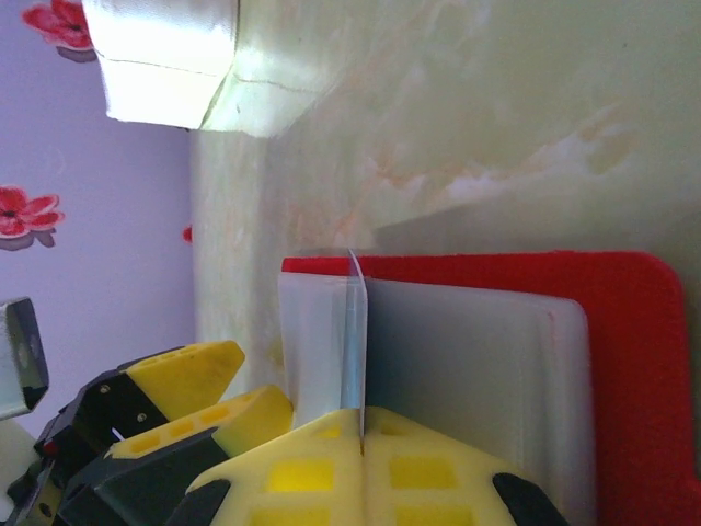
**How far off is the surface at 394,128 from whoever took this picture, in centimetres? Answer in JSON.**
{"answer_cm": 11.7}

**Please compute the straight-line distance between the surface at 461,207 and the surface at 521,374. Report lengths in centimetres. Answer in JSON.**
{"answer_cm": 3.8}

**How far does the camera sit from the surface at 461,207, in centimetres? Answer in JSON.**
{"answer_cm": 9.4}

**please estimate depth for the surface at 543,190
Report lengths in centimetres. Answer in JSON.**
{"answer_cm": 7.5}

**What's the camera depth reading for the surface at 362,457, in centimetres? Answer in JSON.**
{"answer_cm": 6.9}

